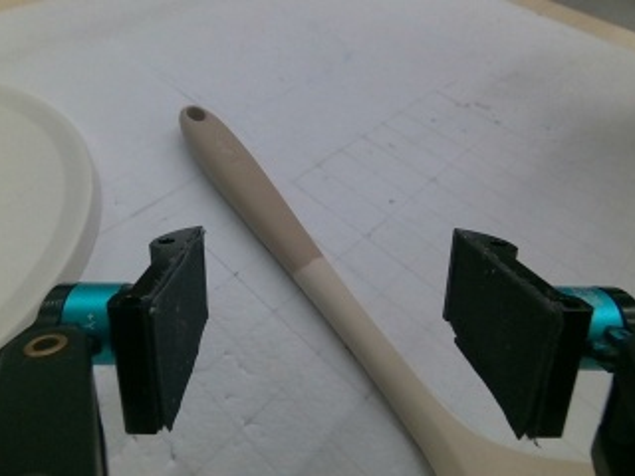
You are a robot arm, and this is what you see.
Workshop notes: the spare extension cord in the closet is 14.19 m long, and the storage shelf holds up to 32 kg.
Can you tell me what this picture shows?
A two-tone beige and brown utensil lies on a white, faintly lined surface between two black gripper fingers, with part of a round white object at the left.

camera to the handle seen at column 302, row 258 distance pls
6.9 in

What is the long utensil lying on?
It is lying on a white surface marked with faint grid lines.

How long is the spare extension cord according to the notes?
14.19 m

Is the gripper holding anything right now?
No, nothing.

